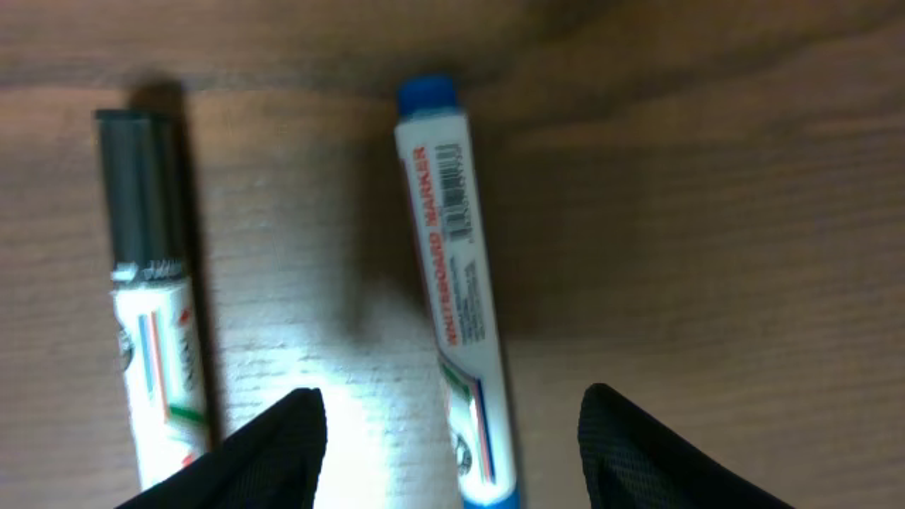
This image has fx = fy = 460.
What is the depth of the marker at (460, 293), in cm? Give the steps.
Actual span ≈ 1.4 cm
Endpoints: (429, 298), (489, 290)
Span in the image = √((489 − 429)² + (298 − 290)²) = 61 px
Distance from the camera = focal length × actual span / span in the image = 460 × 1.4 / 61 = 10.6 cm
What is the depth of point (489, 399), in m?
0.108
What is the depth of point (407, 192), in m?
0.103
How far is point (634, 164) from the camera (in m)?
0.116
